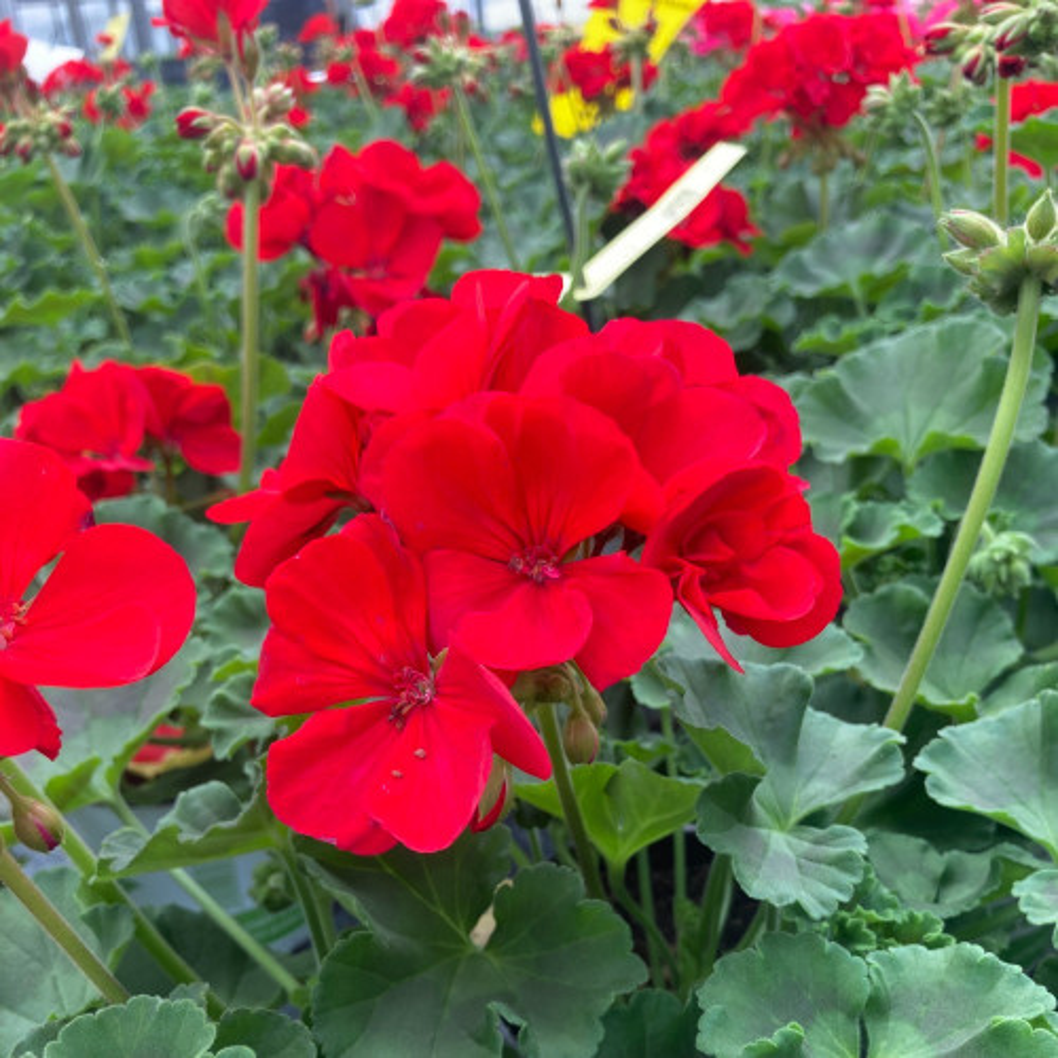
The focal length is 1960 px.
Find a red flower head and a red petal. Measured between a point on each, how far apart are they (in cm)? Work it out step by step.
Red flower head: at (398, 692), depth ≈ 31.9 cm
Red petal: at (331, 777), depth ≈ 31.6 cm
Offset in the image plane ≈ 1.7 cm
Depth offset = 31.9 - 31.6 = 0.3 cm
Distance = sqrt(offset in the image plane^2 + depth offset^2) = sqrt(1.7^2 + 0.3^2) = 1.7 cm
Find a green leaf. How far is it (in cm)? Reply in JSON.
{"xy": [915, 394], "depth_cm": 54.8}
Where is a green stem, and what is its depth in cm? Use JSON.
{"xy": [976, 500], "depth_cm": 37.5}
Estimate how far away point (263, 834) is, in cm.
37.0
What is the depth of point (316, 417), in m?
0.326
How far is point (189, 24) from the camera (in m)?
0.528
